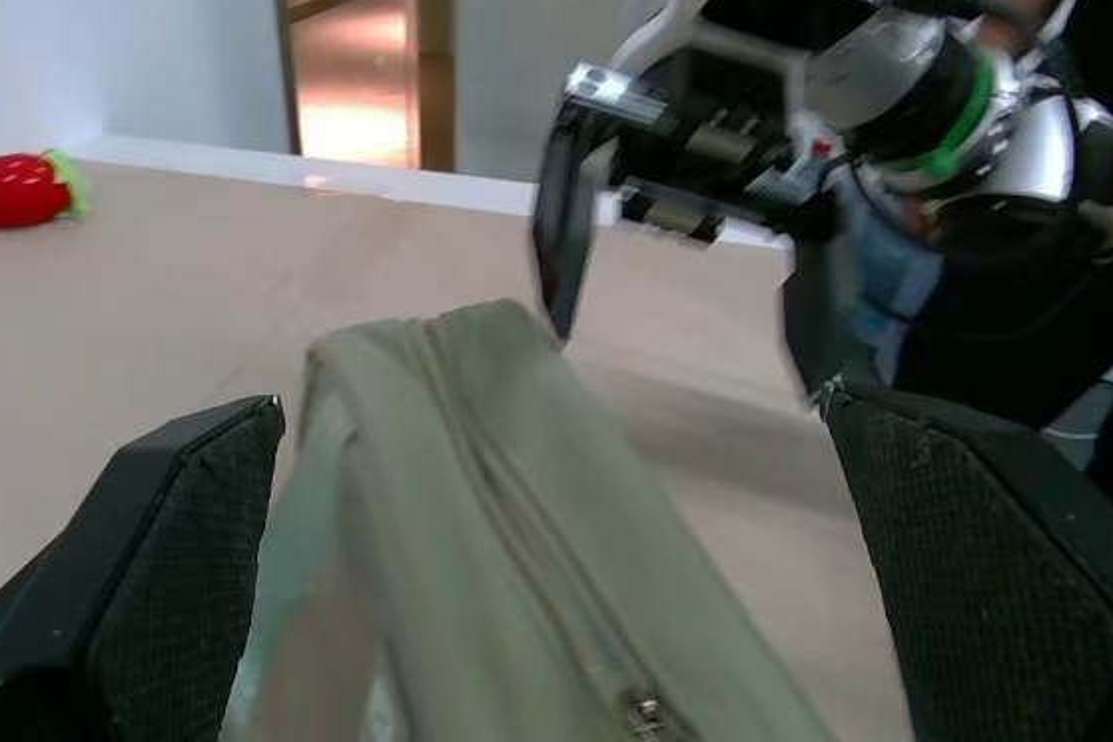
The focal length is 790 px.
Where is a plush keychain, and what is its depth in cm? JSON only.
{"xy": [16, 190], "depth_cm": 65.0}
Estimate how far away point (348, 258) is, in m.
0.634
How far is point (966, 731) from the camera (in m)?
0.072
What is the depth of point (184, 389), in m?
0.471
